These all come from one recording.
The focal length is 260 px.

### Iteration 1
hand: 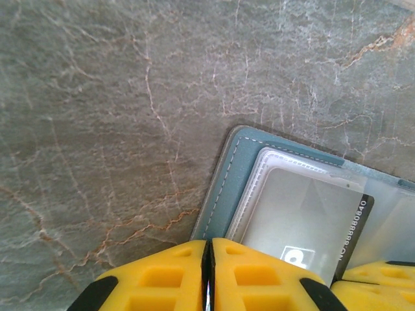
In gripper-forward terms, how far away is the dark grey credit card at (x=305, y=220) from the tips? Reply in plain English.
About 1.1 cm along the axis.
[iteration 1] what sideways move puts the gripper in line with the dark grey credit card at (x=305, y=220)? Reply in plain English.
That's 3.9 cm right.

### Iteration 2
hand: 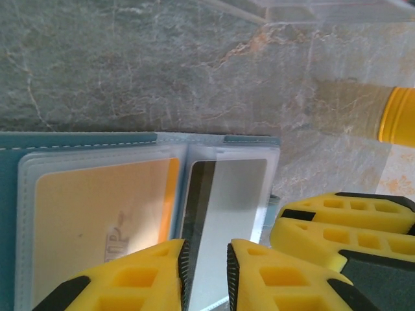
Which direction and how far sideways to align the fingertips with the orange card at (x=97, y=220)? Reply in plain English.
Should be 3.6 cm left.
